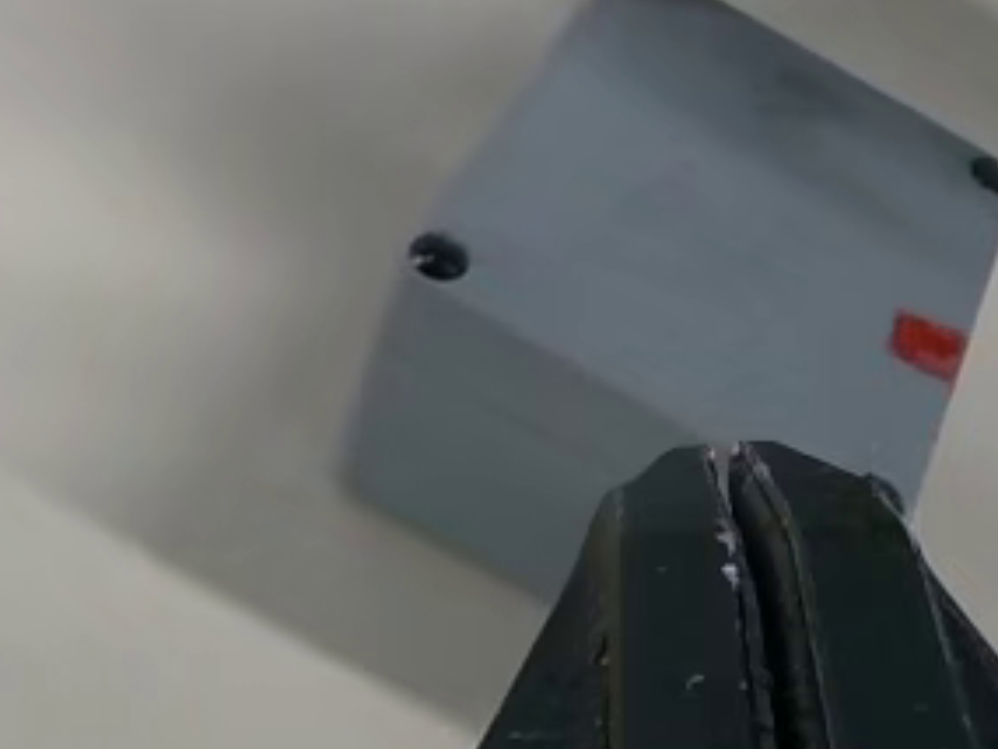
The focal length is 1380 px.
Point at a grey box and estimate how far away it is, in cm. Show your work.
Location: (705, 243)
Endpoints: (446, 198), (925, 461)
Apparent size = √((925 − 446)² + (461 − 198)²) = 546 px
Physical size ≈ 7.2 cm
Depth = focal length × physical size ÷ apparent size = 1380 × 7.2 ÷ 546 = 18.2 cm
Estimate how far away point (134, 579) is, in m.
0.187
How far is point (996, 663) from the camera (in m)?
0.071
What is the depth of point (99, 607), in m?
0.184
